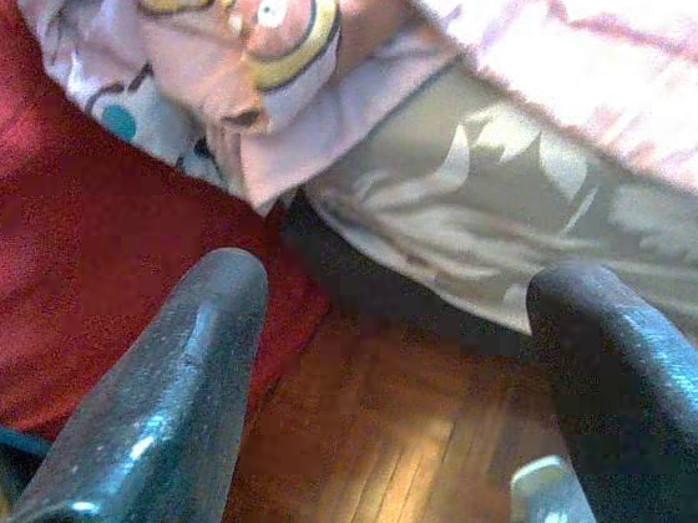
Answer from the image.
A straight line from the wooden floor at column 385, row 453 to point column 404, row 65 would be 0.470 meters long.
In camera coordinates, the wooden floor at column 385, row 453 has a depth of 0.603 meters.
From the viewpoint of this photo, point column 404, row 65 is 0.283 meters away.
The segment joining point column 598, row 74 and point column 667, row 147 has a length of 0.049 meters.
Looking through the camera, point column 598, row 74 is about 0.242 meters away.
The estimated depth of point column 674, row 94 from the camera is 0.227 meters.
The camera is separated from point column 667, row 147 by 0.230 meters.
